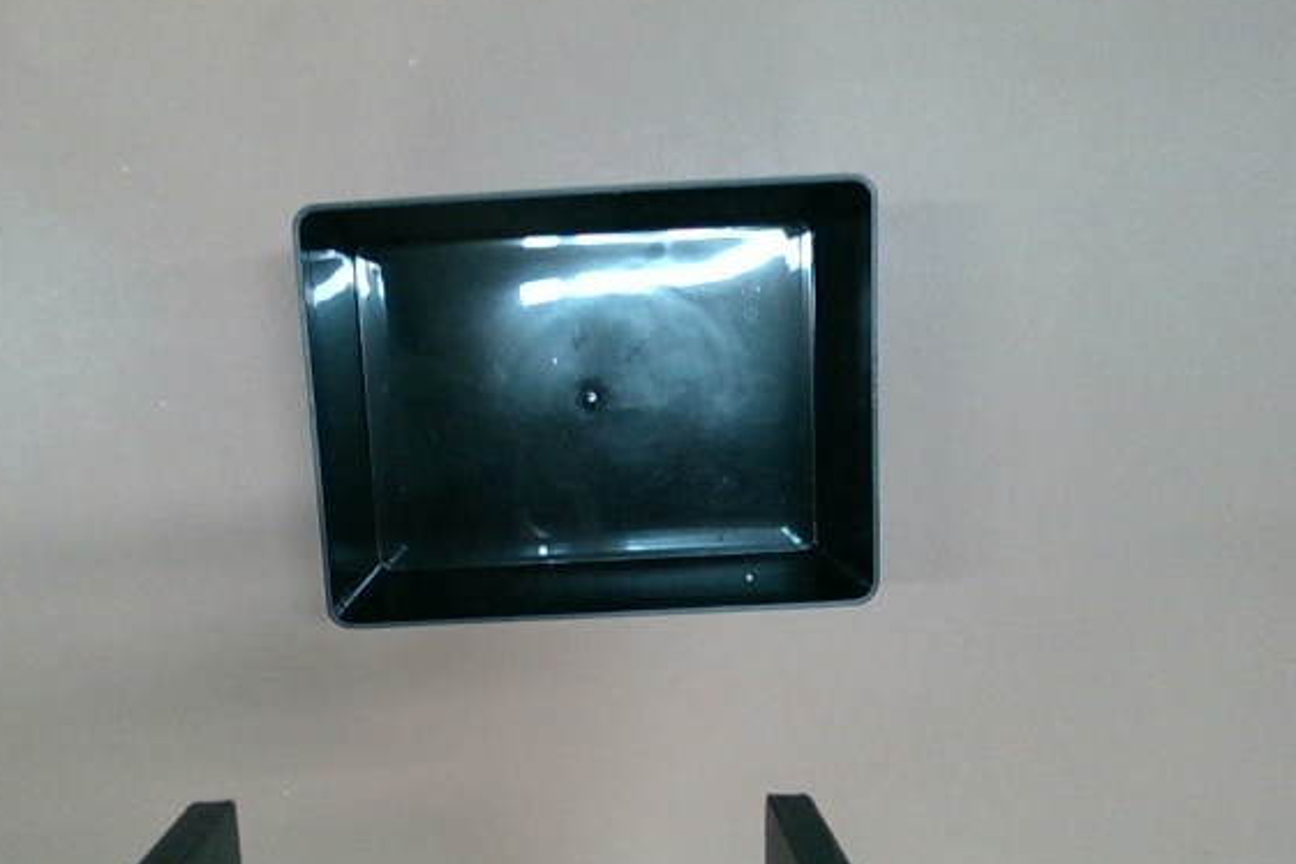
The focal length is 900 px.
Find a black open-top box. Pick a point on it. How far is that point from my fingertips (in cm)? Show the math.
Where the fingertips would meet: pixel (503, 814), depth ≈ 16.4 cm
Black open-top box: pixel (594, 403), depth ≈ 60.4 cm
Ahead = object depth − fingertip depth = 60.4 − 16.4 = 44.0 cm
Right of the fingertips ≈ 3.3 cm
Down from the fingertips ≈ -11.7 cm
Distance = √(ahead² + right² + down²) = √(44.0² + 3.3² + (-11.7)²) = 45.6 cm
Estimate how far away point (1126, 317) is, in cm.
58.6
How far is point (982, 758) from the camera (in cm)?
63.3
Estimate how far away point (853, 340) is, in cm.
52.5
